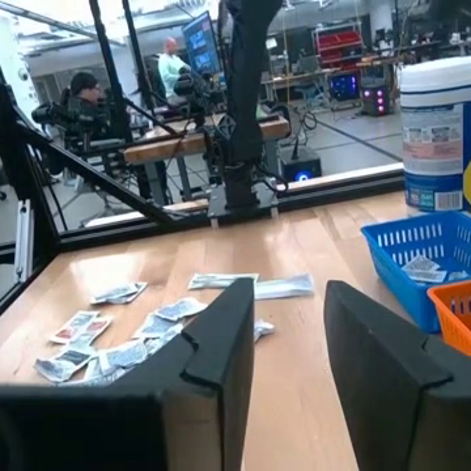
Question: how much further forward from the jaw tips to the blue bin seen at x=441, y=236
A: 61.1 centimeters B: 100.3 centimeters C: 37.3 centimeters
Answer: C

Question: How far left or right of the fingertips is the blue bin seen at x=441, y=236?
A: right: 21.3 centimeters B: left: 21.3 centimeters
Answer: A

